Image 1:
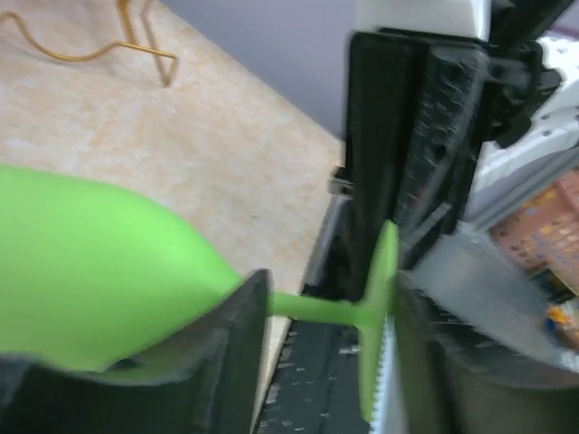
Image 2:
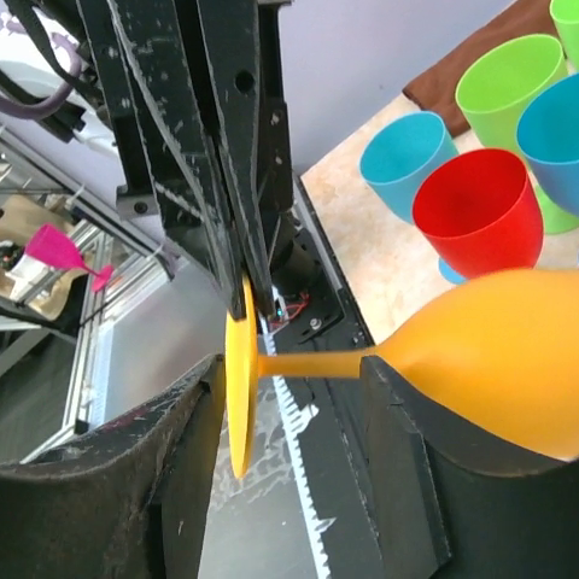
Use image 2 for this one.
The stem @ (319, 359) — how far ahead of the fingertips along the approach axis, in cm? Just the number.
1.3

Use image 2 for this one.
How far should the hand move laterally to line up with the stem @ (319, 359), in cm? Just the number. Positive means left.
-0.8

